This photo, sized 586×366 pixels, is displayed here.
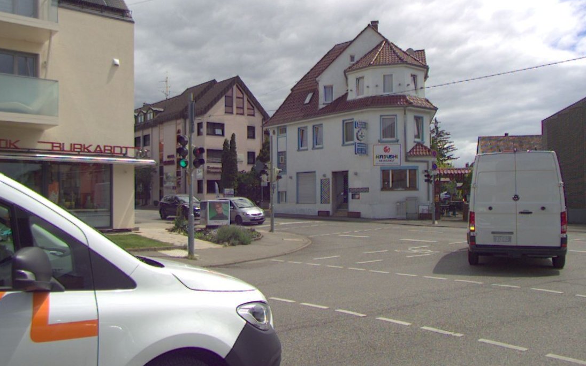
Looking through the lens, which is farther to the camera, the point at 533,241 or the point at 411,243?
the point at 411,243

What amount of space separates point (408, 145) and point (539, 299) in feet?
94.6

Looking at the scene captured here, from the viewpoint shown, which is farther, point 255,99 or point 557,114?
point 255,99

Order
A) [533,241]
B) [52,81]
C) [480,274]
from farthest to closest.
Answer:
[52,81], [533,241], [480,274]

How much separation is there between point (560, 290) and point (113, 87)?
48.9 feet

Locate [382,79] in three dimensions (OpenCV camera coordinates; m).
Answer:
(6.15, -6.90, 37.25)

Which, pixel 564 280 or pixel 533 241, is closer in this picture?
pixel 564 280

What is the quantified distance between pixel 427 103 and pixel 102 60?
994 inches

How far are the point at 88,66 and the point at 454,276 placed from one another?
13.6m

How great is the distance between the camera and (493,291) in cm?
868

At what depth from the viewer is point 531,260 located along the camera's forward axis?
12735mm

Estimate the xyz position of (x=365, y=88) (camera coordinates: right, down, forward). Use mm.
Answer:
(4990, -6346, 37332)

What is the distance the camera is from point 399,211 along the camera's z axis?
3588cm

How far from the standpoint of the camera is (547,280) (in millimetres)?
9787

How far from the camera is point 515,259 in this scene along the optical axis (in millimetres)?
12989

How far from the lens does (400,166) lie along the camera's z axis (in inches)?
1439

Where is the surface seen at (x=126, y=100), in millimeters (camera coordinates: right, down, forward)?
(-5984, -2842, 18491)

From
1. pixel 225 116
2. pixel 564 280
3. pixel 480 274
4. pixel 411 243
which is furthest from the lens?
pixel 225 116

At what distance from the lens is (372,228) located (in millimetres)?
22628

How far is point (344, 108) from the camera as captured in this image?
3774cm

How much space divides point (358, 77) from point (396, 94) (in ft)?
10.7

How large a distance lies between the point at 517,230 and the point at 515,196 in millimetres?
682

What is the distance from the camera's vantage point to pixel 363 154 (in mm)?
36986
